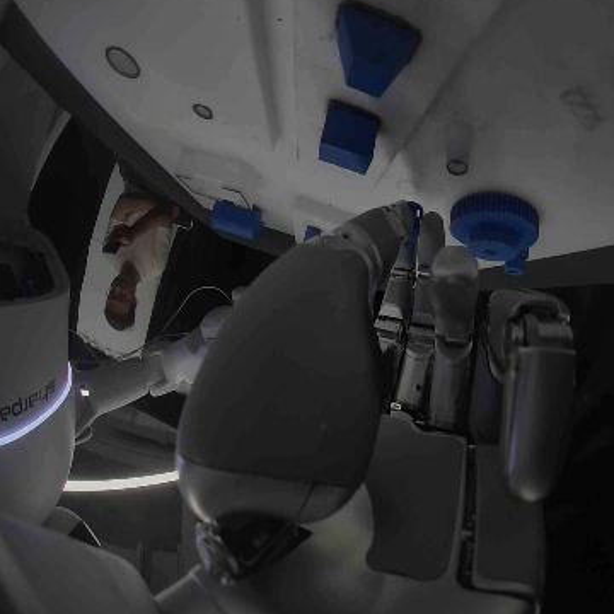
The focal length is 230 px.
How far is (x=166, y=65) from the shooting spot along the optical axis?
2.89 inches

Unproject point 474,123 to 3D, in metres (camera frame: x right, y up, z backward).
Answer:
(0.067, 0.060, -0.064)

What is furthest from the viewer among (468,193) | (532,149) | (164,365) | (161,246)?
(161,246)

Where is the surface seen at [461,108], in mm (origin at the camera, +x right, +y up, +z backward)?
(58, 62, -62)

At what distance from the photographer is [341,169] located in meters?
0.13

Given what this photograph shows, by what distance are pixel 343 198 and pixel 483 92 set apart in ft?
0.43

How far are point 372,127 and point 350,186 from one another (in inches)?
3.00

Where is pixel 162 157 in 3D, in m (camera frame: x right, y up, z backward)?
(-0.160, 0.121, -0.203)

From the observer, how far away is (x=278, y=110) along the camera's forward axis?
0.10 meters

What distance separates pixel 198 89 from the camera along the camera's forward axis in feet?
0.29

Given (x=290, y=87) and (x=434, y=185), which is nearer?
(x=290, y=87)

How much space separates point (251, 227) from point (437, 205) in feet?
0.69

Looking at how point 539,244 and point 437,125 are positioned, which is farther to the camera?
point 539,244

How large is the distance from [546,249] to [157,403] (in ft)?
6.42

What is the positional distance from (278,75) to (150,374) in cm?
62.1

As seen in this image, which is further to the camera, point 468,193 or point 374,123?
point 468,193

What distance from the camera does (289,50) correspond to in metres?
0.07

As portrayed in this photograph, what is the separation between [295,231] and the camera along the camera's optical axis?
261 mm

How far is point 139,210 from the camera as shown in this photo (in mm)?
1082

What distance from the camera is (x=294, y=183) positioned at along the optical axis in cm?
18.2

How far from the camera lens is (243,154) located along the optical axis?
0.16m

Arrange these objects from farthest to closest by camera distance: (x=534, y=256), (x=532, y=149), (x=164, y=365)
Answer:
(x=164, y=365)
(x=534, y=256)
(x=532, y=149)

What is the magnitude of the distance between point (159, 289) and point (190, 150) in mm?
1733
